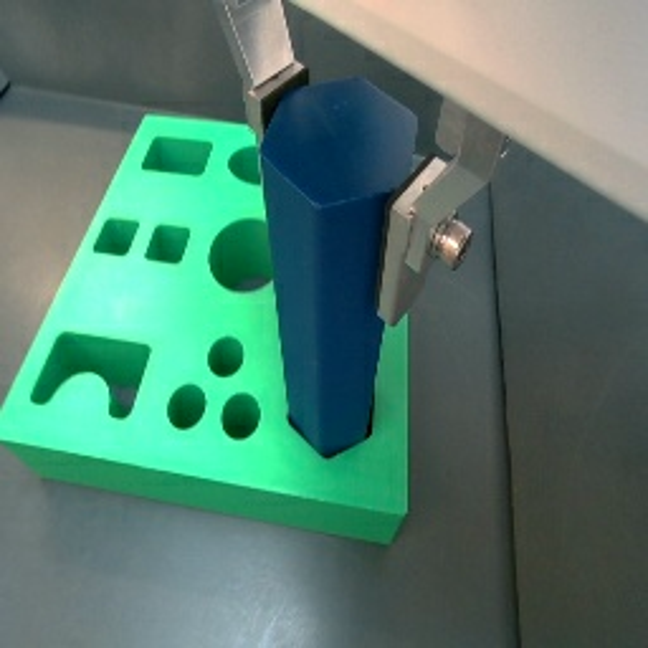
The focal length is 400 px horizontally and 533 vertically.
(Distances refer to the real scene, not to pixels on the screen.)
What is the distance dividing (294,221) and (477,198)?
0.314 m

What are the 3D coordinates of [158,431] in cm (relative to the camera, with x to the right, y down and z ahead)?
(-8.7, 4.4, 21.5)

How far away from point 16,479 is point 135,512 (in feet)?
0.265

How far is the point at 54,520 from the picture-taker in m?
0.240

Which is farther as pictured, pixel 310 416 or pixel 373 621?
pixel 373 621

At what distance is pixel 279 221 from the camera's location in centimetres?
12.8

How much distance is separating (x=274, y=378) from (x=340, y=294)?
110 millimetres

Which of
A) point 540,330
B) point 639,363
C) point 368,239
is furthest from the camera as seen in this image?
point 540,330

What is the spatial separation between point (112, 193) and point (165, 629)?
8.90 inches

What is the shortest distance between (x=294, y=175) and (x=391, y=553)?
0.190 metres

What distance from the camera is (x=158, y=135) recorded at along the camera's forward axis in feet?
1.074

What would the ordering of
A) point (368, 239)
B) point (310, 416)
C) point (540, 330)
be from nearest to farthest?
point (368, 239)
point (310, 416)
point (540, 330)

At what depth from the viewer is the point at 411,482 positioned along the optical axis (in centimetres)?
25.7

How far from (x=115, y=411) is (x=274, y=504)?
0.105 metres

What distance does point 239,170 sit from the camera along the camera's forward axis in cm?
33.1

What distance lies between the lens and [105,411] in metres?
0.220

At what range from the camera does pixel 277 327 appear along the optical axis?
0.247m

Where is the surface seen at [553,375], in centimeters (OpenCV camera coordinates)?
(15.5, 2.6, 25.6)

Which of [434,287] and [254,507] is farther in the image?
[434,287]

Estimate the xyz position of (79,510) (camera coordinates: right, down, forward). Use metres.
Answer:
(-0.147, 0.087, 0.243)

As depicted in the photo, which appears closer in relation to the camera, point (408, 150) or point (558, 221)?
point (408, 150)

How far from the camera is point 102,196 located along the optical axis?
0.367m

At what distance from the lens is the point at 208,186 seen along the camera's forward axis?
30.1 cm
